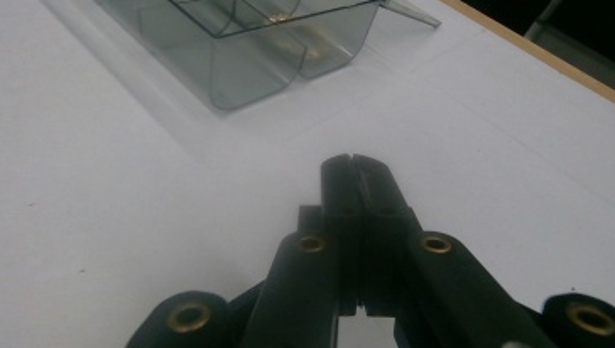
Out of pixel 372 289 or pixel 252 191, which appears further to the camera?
pixel 252 191

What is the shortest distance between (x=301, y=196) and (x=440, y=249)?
0.10 metres

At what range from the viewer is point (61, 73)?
0.589 ft

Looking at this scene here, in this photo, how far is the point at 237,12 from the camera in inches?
8.99

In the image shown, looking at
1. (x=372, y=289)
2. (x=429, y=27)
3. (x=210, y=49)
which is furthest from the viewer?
(x=429, y=27)

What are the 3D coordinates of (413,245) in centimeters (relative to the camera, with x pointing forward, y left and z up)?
(7.0, -2.0, -1.4)

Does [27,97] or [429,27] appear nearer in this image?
[27,97]

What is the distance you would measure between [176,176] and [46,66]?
0.09m

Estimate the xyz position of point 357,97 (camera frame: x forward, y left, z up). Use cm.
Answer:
(22.4, -3.1, 4.7)

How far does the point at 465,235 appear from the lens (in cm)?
17.1

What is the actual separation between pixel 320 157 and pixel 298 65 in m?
0.06

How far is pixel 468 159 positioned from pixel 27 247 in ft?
0.68

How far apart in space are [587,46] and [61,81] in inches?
65.72

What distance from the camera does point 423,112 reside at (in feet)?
0.76

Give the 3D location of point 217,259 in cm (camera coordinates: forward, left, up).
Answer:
(13.6, 3.3, -3.1)

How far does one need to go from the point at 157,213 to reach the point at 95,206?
0.02m

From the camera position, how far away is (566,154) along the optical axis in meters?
0.24

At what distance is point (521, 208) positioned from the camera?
0.19 m

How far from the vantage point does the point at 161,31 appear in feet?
0.58

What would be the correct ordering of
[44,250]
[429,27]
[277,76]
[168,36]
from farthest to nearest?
1. [429,27]
2. [277,76]
3. [168,36]
4. [44,250]

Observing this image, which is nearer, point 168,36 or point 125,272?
point 125,272

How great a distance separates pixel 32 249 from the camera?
0.12m

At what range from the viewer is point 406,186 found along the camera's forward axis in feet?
0.60
